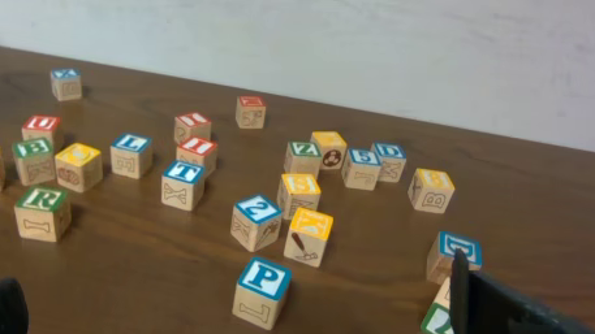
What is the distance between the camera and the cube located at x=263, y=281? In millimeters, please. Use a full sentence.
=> The distance between the lens and the cube located at x=263, y=281 is 276 mm.
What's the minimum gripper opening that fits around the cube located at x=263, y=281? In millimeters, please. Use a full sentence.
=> The cube located at x=263, y=281 is approximately 32 mm in width.
